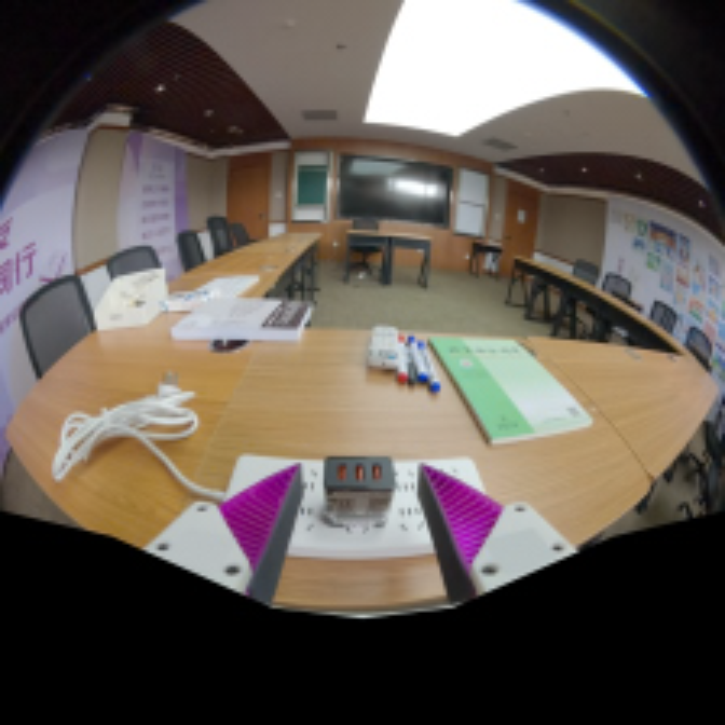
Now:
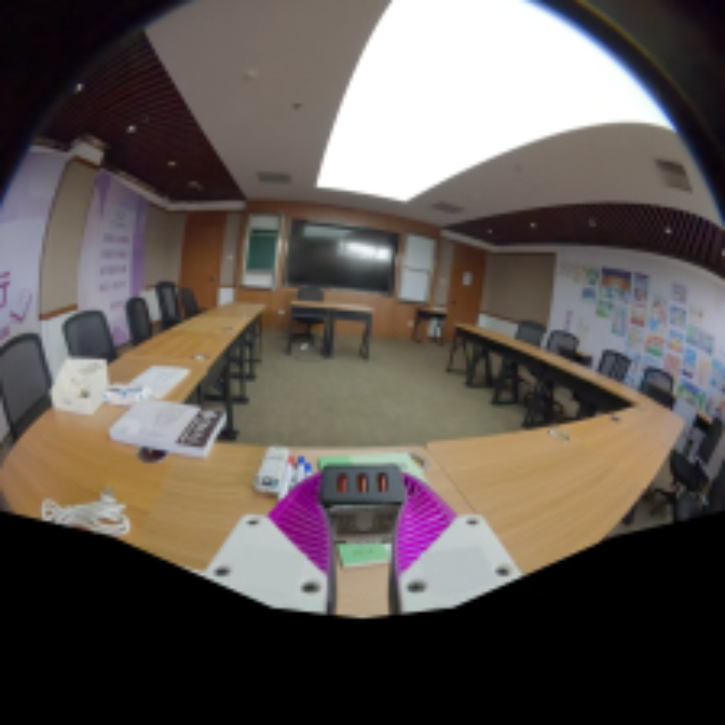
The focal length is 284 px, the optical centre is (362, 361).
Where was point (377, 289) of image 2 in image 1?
[432, 221]
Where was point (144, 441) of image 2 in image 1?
[217, 333]
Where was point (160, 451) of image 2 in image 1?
[238, 340]
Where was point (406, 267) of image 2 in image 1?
[460, 200]
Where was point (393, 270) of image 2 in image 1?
[447, 203]
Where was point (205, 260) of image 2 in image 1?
[252, 199]
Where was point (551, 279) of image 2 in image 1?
[603, 225]
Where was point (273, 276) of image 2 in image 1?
[325, 210]
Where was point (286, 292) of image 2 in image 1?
[340, 224]
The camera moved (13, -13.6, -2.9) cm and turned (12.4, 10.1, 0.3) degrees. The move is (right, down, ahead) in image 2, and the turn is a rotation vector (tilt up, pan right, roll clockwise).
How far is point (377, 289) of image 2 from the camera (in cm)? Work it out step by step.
In image 1: (432, 221)
Lens distortion: too large to triangulate
Estimated depth ≈ 575.9 cm
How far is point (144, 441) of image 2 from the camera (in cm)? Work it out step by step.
In image 1: (217, 333)
Lens distortion: too large to triangulate
Estimated depth ≈ 47.5 cm
